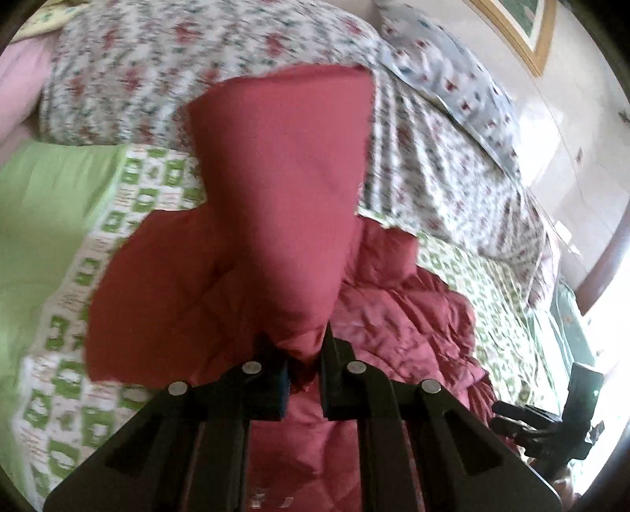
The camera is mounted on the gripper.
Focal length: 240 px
A string stretched from the point at (x=95, y=279) to the point at (x=445, y=119) would measure 67.2 cm.
The point at (x=122, y=188) has a depth from the camera of 30.3 cm.
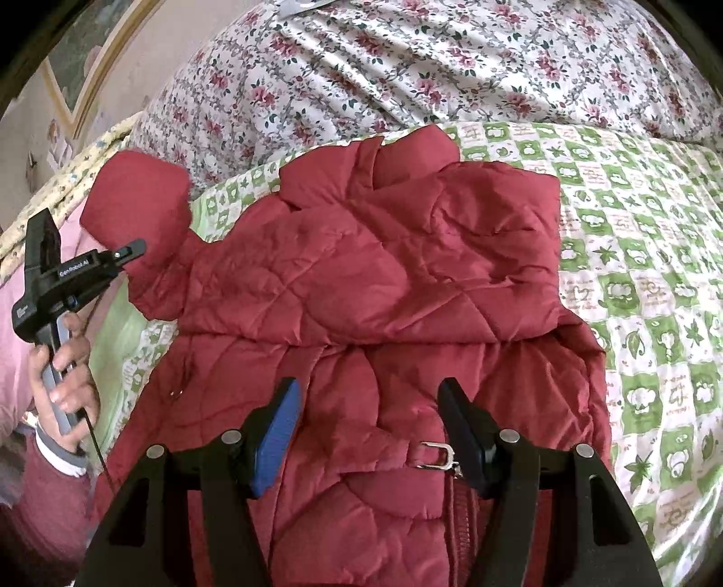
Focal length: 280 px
A string stretched from the point at (x=585, y=169) to the point at (x=531, y=292) would measure 25.6 cm.
The point at (x=167, y=369) has a depth from the camera of 28.3 cm.
